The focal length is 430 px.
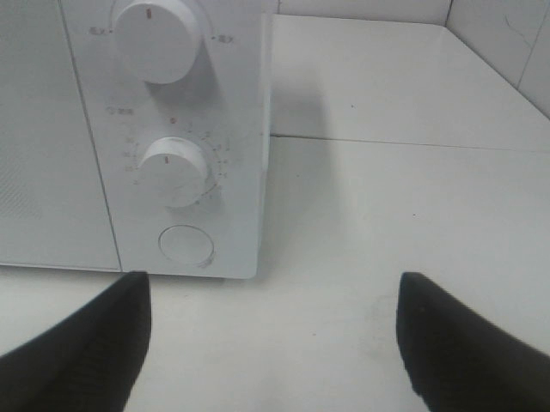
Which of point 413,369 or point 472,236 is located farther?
point 472,236

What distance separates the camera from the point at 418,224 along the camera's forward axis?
15.57 inches

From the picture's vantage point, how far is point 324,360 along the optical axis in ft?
0.89

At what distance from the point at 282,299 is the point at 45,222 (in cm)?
16.5

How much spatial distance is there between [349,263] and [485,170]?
0.24 m

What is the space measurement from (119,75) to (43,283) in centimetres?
17.4

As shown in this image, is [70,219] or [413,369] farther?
[70,219]

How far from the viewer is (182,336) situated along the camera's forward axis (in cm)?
27.7

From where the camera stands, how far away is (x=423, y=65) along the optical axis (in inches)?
31.08

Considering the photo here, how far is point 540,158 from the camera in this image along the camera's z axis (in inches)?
20.60

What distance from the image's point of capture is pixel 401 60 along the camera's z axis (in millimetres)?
804

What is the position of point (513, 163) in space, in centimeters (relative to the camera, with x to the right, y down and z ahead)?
(28.0, -3.1, 50.9)

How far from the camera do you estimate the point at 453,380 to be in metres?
0.09

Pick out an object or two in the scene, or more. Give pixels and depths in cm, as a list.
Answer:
- round door button [186, 244]: 28.0 cm

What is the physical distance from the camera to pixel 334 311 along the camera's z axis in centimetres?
30.3

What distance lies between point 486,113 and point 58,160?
57.5 centimetres

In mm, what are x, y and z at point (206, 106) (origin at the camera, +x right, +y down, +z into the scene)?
(-36, -44, 225)

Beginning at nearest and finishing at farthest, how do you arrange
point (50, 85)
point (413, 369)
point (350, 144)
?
point (413, 369), point (50, 85), point (350, 144)
